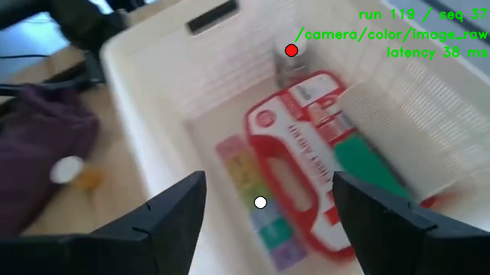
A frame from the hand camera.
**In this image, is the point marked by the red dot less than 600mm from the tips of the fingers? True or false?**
True.

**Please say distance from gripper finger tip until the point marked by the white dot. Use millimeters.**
Roughly 293mm.

